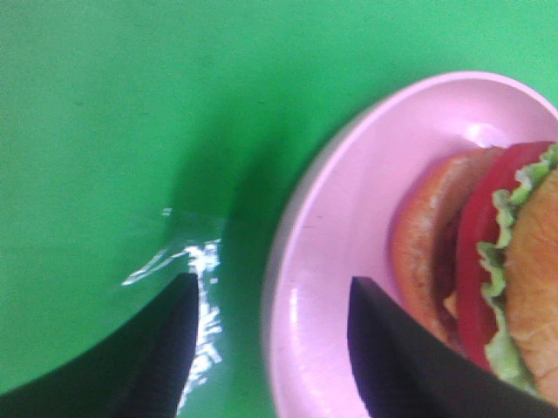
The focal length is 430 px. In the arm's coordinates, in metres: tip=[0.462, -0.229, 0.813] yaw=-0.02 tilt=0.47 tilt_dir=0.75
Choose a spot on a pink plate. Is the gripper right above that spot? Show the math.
Pink plate: at (349, 261)
Spot straight below the gripper: (224, 262)
Error right in the picture ≈ 0.058 m
Error up in the picture ≈ -0.003 m
Picture right, in the arm's axes = (cos(yaw), sin(yaw)) = (cos(-0.02), sin(-0.02)) = (1.000, -0.020)
Picture up, in the arm's axes = (-sin(yaw), cos(yaw)) = (0.020, 1.000)
Move = error right · picture right + error up · picture up = 0.058 · (1.000, -0.020) + (-0.003) · (0.020, 1.000) = (0.058, -0.004) m
New position = tip + move = (0.462, -0.229) + (0.058, -0.004) = (0.520, -0.233) m
Length of the move = √(0.058² + (-0.004)²) = 0.058 m
Lined up (within 0.02 m)? 0.058 ≥ 0.02, so no
